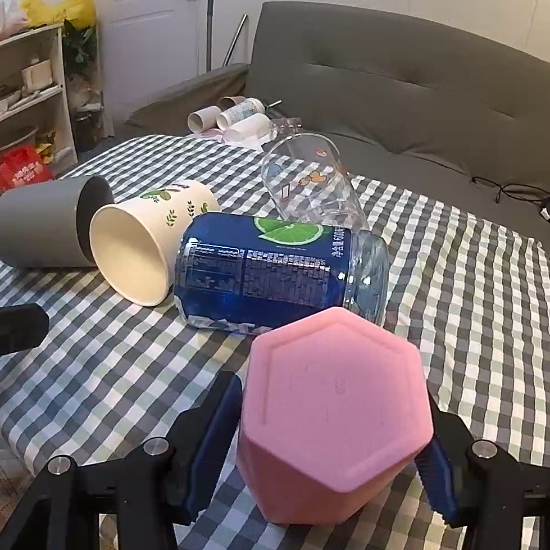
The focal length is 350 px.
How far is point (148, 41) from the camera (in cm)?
121.5
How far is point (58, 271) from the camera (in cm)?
22.7
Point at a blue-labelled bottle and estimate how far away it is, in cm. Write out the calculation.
Location: (247, 275)
Edge pixels: (175, 265), (386, 291)
Size in the image = sqrt((386 - 175)**2 + (291 - 265)**2) = 213 px
Real size ~ 11.1 cm
Distance = focal length * real size / size in the image = 350 * 11.1 / 213 = 18.2 cm
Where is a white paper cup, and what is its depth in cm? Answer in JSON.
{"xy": [200, 119], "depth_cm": 94.7}
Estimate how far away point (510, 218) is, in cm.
80.2
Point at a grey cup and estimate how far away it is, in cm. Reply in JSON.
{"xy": [38, 223], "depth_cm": 18.8}
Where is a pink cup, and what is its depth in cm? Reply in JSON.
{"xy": [335, 419], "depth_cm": 7.8}
